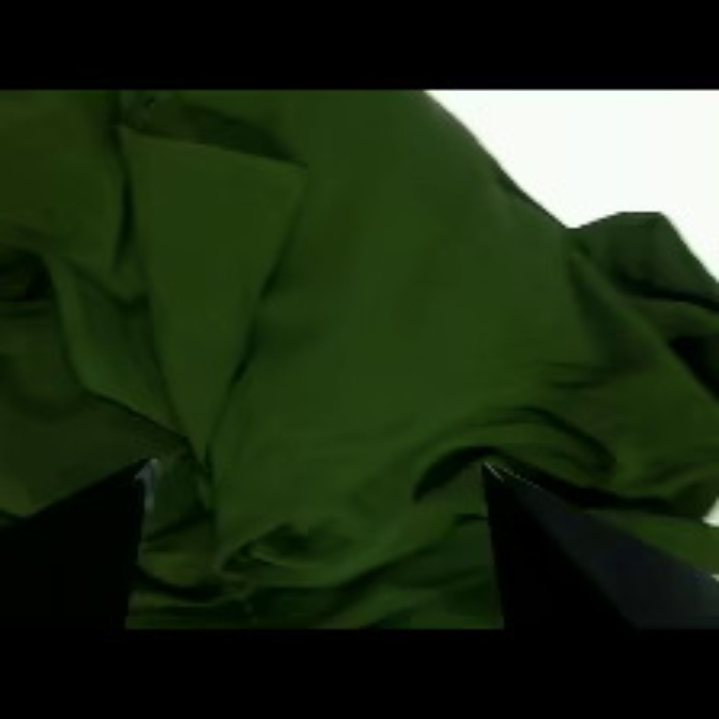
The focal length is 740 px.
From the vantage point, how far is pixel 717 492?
11.96 inches

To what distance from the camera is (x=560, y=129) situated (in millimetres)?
325

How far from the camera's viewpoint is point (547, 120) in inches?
12.84

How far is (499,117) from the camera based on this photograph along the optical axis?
331 mm

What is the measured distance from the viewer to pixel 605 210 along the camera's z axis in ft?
1.05

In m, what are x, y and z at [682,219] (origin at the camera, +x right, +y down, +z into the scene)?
(0.156, -0.075, 0.311)

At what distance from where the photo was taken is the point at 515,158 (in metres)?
0.33

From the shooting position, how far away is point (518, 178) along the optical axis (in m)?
0.33

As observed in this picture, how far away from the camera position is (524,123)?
0.33 m

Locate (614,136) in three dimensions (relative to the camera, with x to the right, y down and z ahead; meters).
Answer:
(0.130, -0.113, 0.318)

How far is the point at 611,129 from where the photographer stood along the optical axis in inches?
12.55
